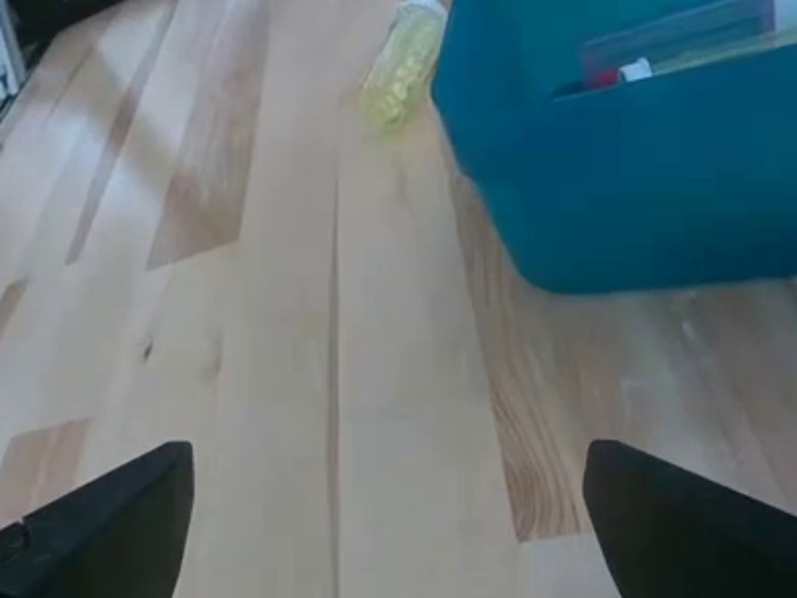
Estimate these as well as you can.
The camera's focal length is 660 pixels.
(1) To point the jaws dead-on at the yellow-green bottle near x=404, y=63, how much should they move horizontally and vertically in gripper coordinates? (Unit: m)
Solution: Right: 0.022 m / up: 0.073 m
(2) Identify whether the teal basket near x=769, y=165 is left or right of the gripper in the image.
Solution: Right
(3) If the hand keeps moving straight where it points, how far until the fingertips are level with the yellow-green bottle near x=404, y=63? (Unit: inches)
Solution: 8.4 in
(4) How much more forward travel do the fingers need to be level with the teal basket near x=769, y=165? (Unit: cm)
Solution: 4.8 cm
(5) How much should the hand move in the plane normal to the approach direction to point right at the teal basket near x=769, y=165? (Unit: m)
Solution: Right: 0.083 m / up: 0.044 m
